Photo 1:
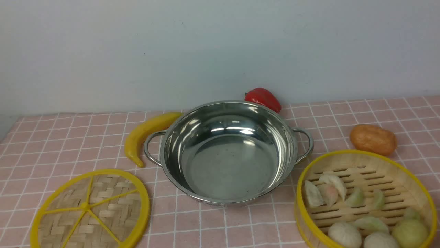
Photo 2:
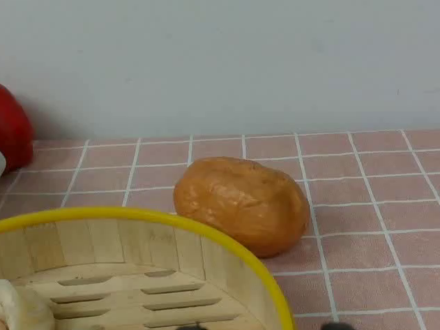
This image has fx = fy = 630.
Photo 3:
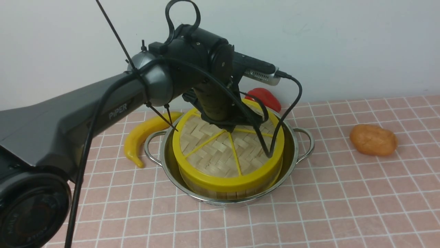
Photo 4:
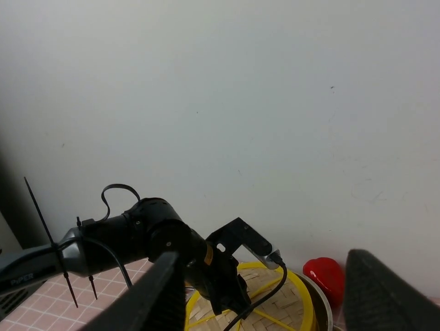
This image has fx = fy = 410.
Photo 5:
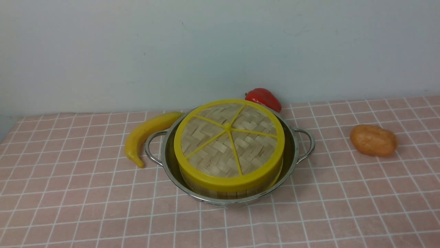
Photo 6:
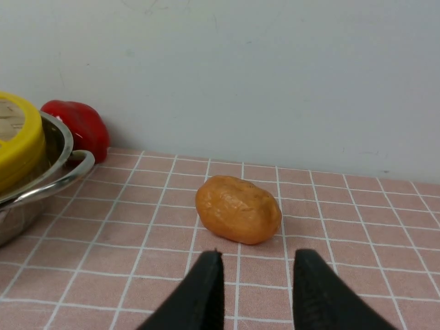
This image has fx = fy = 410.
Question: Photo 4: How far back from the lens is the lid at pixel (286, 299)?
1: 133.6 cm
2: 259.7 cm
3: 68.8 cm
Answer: 3

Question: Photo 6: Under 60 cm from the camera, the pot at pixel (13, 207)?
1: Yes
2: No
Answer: 1

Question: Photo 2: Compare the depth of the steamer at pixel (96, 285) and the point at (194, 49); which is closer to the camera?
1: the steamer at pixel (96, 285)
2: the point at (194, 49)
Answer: 1

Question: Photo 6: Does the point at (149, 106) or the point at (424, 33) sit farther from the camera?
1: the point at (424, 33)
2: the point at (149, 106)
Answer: 2

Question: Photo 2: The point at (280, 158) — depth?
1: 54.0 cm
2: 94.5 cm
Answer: 1

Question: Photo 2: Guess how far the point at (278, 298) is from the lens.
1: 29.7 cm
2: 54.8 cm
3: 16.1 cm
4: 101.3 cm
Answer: 1

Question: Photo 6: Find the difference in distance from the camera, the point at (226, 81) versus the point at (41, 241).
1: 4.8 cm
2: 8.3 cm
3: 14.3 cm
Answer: 3

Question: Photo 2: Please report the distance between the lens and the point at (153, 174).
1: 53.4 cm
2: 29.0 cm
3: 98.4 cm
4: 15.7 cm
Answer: 1

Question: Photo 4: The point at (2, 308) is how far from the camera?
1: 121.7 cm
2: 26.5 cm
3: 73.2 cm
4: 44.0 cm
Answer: 1

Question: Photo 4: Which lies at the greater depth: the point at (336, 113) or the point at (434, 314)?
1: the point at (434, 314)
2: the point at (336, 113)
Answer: 2

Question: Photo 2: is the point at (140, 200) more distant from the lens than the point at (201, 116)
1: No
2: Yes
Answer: 1

